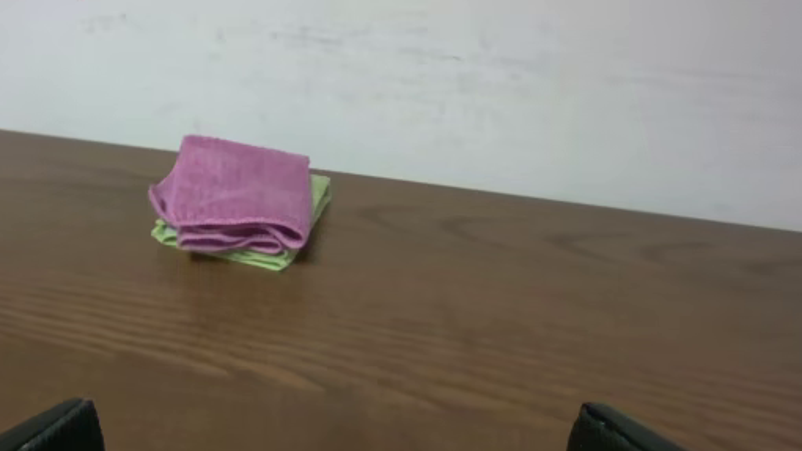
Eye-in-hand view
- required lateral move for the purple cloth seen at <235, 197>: Left.
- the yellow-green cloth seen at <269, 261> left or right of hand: Left.
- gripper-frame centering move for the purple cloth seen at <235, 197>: Left 80 millimetres; down 76 millimetres.
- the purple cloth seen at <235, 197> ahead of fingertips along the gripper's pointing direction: 326 millimetres.
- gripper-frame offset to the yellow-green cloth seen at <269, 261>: Left 53 millimetres; down 131 millimetres; forward 317 millimetres.
